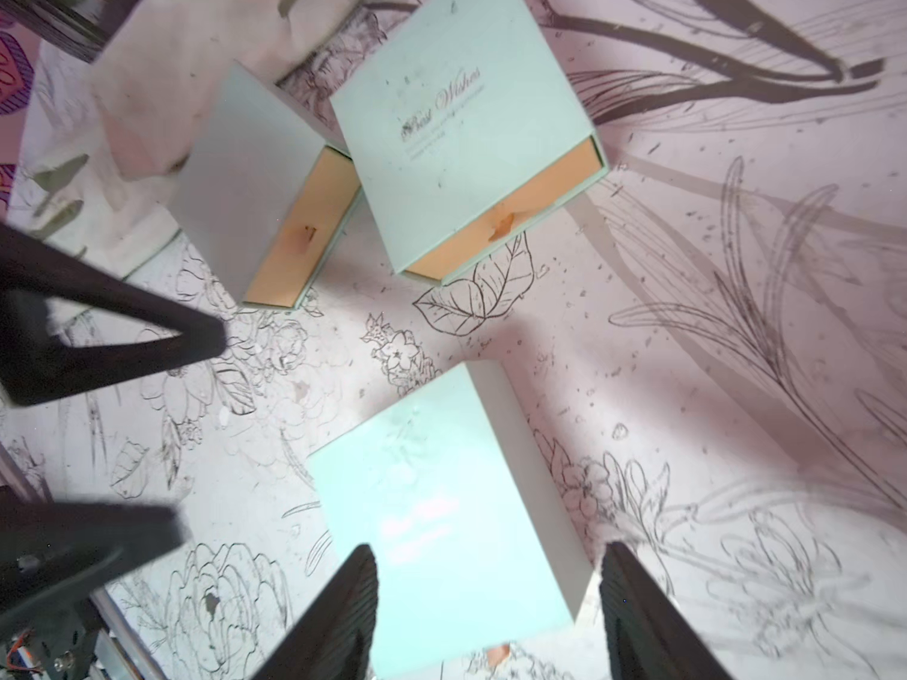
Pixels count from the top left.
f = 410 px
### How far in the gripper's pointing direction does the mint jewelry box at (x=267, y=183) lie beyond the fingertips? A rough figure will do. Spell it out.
fifteen centimetres

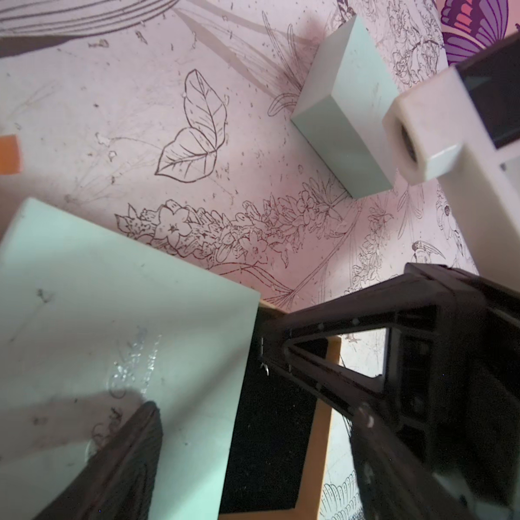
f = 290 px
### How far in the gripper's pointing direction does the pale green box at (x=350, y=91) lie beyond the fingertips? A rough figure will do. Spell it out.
seventeen centimetres

